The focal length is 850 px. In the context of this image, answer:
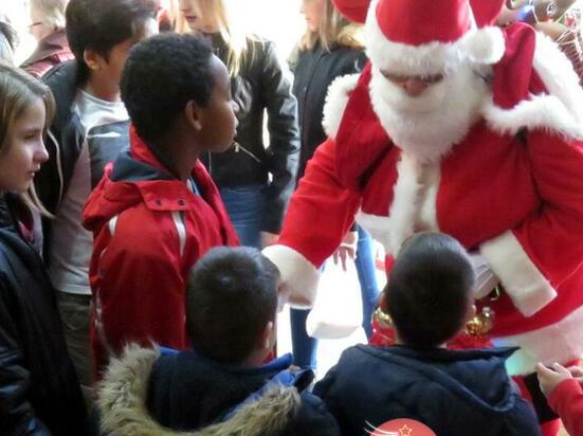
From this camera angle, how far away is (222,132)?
153cm

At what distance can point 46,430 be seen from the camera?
1299mm

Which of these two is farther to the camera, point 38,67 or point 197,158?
point 38,67

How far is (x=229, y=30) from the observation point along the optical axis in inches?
94.0

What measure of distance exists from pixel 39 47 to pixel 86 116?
747mm

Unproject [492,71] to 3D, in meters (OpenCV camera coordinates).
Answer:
(0.35, -0.25, 1.46)

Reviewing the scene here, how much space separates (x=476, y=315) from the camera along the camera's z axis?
1481mm

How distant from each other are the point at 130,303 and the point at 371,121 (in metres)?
0.55

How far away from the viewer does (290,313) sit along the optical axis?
2.83m

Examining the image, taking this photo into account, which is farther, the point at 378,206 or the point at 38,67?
the point at 38,67

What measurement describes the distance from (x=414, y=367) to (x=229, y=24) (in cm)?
147

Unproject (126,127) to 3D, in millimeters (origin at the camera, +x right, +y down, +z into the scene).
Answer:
(-352, -194, 1827)

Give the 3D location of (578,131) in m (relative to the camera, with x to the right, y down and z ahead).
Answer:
(0.48, -0.14, 1.40)

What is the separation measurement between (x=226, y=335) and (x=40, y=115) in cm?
50

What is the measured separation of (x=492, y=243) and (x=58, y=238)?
92 centimetres

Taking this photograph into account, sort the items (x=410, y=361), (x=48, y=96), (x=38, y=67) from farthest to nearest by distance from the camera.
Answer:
(x=38, y=67) → (x=48, y=96) → (x=410, y=361)

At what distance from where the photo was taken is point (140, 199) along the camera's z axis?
1.44 metres

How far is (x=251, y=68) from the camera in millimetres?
2434

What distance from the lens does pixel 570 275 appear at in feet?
4.98

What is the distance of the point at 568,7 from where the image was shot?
1794 millimetres

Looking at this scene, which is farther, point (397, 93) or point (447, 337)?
point (397, 93)

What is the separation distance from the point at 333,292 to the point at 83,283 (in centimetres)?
227

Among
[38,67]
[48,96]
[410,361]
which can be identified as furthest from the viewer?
[38,67]
